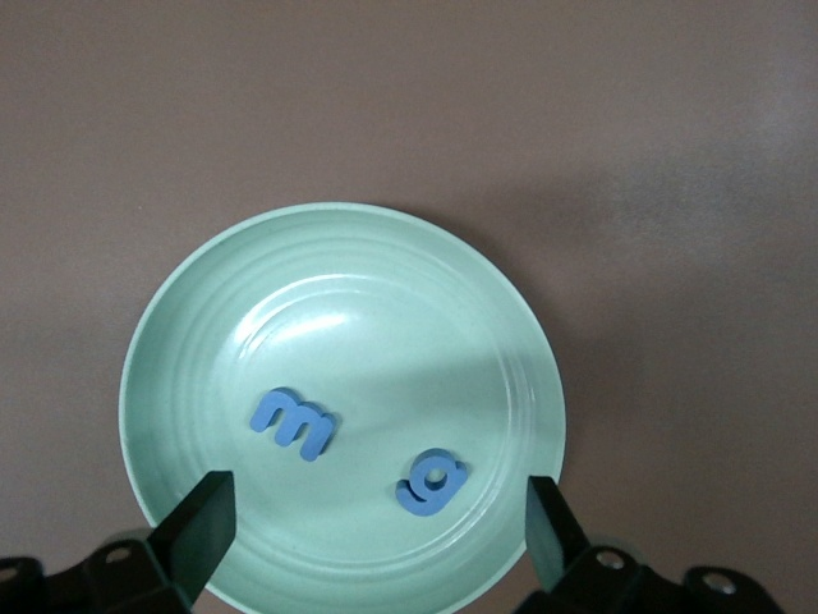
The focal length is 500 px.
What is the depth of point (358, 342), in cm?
23.7
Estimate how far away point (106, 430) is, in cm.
25.2
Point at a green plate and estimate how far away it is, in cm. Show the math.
Location: (359, 307)
Edge pixels: (120, 408), (563, 408)
Size in the image = 563 - 120 = 443 px
Real size: about 19.7 cm
Depth = focal length * real size / size in the image = 500 * 19.7 / 443 = 22.2 cm
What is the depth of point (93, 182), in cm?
23.9
